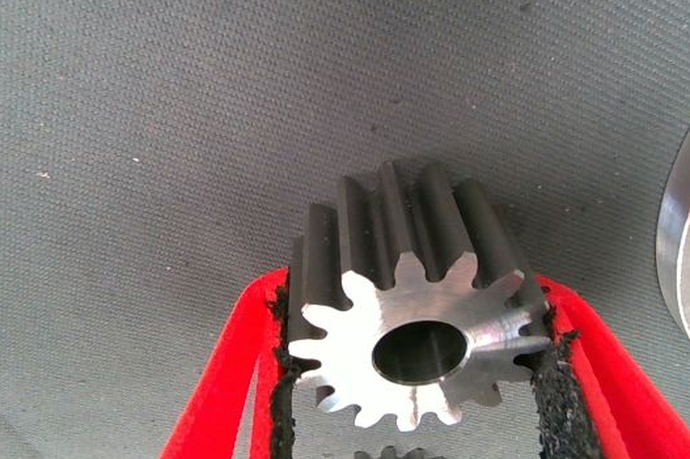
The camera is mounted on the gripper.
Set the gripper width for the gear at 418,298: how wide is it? 37 mm
